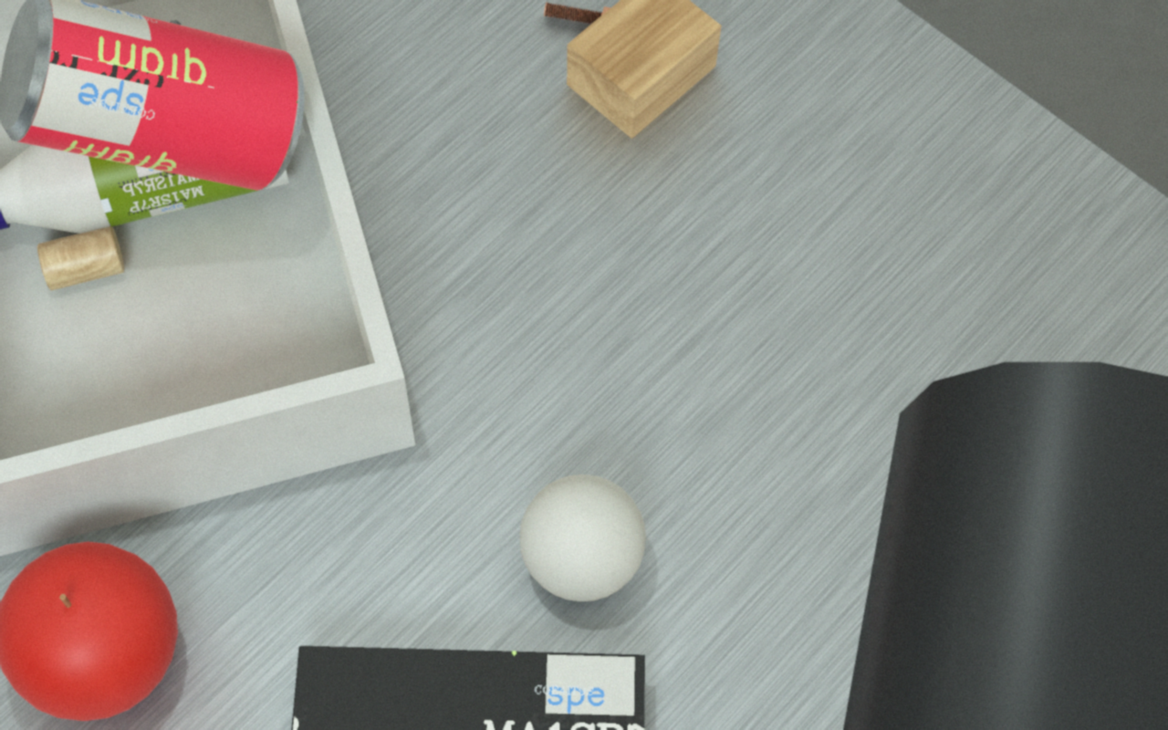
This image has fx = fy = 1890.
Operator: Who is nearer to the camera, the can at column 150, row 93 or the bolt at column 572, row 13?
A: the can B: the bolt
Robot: A
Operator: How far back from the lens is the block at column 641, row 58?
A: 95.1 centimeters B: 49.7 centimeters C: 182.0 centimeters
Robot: A
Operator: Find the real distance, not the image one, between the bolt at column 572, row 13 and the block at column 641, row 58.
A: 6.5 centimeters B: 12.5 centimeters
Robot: A
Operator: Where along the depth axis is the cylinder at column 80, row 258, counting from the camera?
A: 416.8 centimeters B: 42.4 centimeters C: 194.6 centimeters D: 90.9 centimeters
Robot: D
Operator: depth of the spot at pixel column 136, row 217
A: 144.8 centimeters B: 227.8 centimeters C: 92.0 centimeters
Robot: C
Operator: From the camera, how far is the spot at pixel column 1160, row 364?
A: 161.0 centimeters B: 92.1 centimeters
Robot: B
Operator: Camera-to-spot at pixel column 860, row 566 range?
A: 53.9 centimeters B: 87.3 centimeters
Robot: B
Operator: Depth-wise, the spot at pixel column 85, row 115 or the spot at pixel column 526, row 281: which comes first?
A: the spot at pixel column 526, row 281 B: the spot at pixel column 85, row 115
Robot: B
